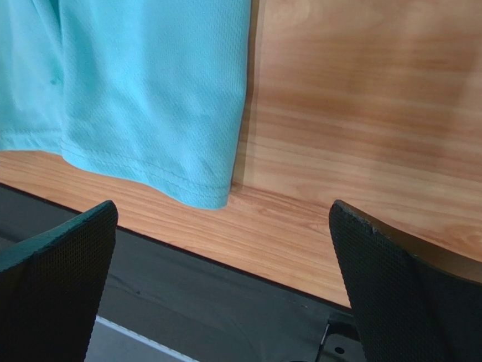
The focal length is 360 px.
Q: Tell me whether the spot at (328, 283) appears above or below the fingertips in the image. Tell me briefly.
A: The spot at (328, 283) appears below the fingertips in the image.
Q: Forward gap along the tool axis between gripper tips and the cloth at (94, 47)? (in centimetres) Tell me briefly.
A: Still 9.1 centimeters.
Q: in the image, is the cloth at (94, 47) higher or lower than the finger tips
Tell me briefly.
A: The cloth at (94, 47) is higher in the image.
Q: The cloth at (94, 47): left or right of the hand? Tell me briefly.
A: Left!
